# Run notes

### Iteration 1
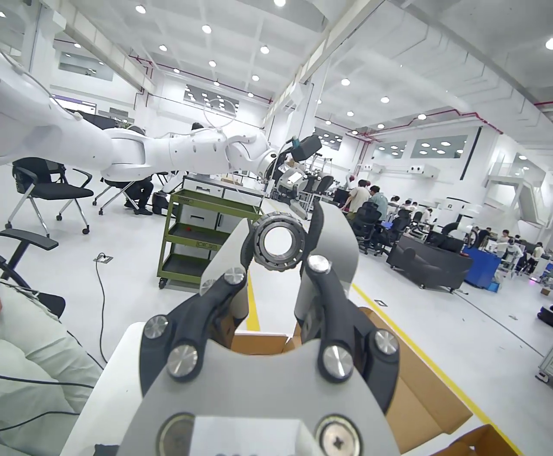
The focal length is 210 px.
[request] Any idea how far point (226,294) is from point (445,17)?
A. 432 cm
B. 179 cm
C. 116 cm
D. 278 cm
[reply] A
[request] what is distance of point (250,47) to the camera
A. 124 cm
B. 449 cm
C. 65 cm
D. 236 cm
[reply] B
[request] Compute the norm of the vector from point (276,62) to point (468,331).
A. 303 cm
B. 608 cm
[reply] B
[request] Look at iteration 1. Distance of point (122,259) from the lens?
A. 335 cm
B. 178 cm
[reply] B
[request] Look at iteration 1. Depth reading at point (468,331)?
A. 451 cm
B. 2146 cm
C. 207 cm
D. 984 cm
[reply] C

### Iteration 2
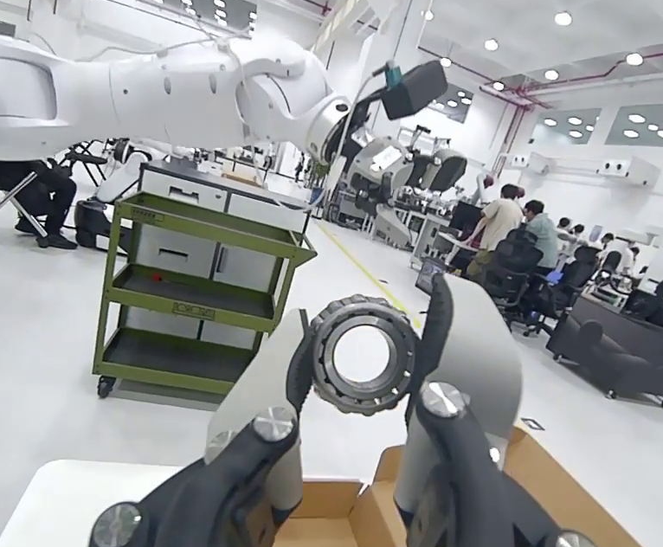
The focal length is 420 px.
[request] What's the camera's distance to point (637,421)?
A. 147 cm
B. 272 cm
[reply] B
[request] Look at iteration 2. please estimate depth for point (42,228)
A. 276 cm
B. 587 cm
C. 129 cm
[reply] A
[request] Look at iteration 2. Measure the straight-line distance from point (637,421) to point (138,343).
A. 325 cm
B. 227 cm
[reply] A
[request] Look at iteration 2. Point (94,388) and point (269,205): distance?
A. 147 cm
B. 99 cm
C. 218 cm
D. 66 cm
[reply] B
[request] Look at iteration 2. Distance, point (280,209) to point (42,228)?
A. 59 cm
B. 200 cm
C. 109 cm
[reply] B
